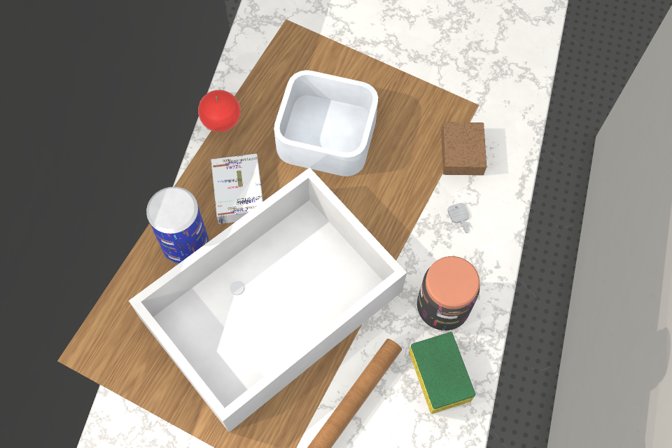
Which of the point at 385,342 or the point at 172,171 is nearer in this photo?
the point at 385,342

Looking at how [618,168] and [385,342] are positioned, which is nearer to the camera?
[385,342]

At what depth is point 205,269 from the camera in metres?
1.192

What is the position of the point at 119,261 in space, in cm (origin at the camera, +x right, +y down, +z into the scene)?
(-47.0, 8.1, 190.3)

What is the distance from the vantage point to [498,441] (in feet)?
6.704

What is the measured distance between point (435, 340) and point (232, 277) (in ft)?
0.959

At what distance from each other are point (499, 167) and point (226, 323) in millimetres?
457

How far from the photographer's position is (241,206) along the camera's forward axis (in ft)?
4.034

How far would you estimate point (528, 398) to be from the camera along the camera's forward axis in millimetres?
2084

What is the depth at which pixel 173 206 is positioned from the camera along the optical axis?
1126mm

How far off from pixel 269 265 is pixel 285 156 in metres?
0.165

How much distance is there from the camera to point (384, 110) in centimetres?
132.7

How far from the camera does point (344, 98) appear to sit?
1.316 metres

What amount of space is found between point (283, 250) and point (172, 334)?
190 millimetres

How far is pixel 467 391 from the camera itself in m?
1.121

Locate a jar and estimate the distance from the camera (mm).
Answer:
(448, 292), 1103 mm

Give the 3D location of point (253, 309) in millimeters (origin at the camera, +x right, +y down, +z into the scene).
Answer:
(-113, 116, 1197)

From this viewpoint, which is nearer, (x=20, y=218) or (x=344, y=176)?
(x=344, y=176)
